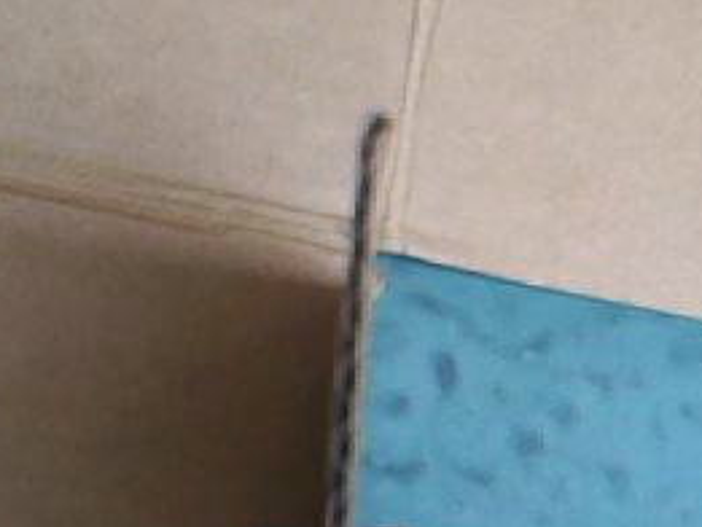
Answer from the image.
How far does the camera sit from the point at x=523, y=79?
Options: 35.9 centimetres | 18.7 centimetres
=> 18.7 centimetres
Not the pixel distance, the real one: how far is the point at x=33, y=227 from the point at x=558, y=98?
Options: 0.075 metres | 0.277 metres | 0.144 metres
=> 0.075 metres
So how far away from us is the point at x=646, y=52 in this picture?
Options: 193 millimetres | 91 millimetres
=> 193 millimetres
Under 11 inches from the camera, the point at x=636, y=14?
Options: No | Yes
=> Yes
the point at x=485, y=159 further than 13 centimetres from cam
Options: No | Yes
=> Yes
